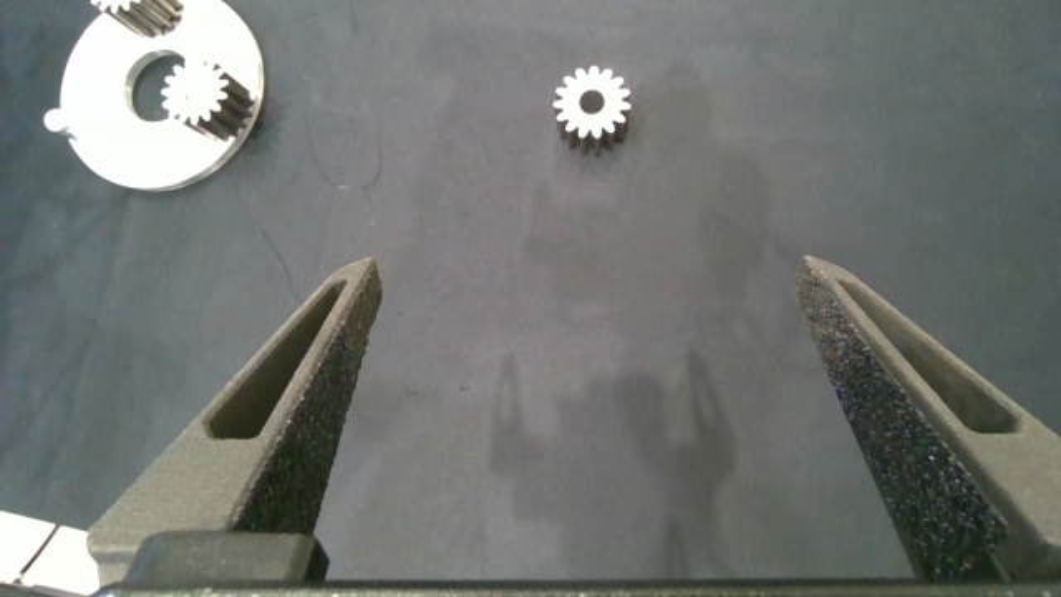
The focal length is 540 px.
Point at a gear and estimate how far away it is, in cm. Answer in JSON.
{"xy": [591, 106], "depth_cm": 30.5}
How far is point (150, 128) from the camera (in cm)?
34.6
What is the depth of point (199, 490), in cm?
6.8
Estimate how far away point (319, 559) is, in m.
0.064
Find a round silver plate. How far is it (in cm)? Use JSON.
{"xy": [153, 156], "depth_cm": 34.3}
